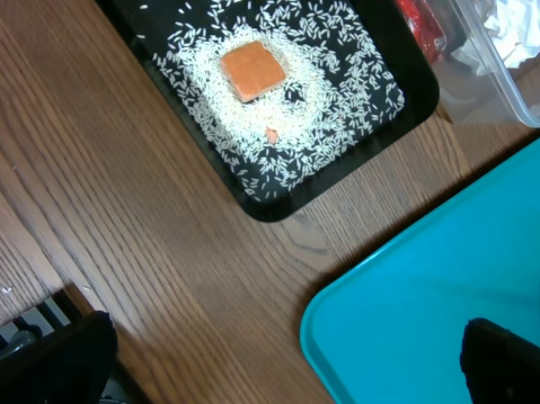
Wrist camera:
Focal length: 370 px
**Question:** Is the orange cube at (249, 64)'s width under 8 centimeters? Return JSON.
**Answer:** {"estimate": true}

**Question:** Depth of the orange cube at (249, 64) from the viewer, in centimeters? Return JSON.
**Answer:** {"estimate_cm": 28.1}

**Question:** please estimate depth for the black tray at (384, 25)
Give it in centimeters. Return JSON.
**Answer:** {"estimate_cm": 30.1}

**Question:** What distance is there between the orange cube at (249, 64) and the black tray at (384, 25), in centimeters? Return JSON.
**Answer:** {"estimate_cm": 11.9}

